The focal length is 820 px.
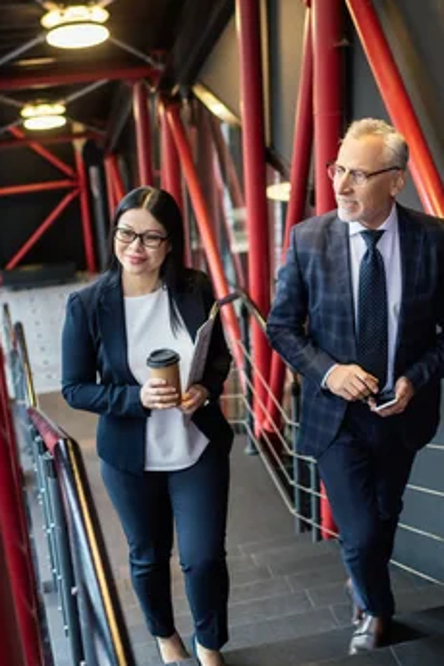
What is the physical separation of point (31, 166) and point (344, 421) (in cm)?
1476

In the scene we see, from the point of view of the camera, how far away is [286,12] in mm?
4793

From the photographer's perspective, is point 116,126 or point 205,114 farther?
point 116,126

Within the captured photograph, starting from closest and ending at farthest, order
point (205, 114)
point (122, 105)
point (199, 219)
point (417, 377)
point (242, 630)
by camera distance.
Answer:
point (417, 377) < point (242, 630) < point (199, 219) < point (205, 114) < point (122, 105)

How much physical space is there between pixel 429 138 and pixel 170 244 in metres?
1.47

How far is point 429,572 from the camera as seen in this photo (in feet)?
11.9

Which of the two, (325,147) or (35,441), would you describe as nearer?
(35,441)

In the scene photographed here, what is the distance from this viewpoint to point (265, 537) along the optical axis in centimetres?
425

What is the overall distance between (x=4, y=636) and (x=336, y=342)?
4.79ft

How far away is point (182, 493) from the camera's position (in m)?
2.30

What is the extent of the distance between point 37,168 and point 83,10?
1066 centimetres

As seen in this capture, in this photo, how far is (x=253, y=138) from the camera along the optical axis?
5.27 m

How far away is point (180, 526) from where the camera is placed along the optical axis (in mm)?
2325

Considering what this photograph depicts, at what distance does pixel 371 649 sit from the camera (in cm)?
247

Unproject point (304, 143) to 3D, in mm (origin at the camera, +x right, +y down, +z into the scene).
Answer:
(447, -1028, 4450)

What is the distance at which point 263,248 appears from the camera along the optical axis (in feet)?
17.7

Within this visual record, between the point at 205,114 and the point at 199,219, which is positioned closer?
the point at 199,219

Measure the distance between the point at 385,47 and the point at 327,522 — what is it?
214cm

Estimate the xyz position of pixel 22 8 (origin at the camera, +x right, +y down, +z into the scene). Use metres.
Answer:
(-1.71, -2.78, 7.14)

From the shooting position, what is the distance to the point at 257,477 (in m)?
5.05

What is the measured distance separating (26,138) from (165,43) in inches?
271

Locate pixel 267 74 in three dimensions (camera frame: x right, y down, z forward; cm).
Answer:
(29, -166, 528)

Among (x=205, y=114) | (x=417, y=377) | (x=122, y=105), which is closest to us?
(x=417, y=377)
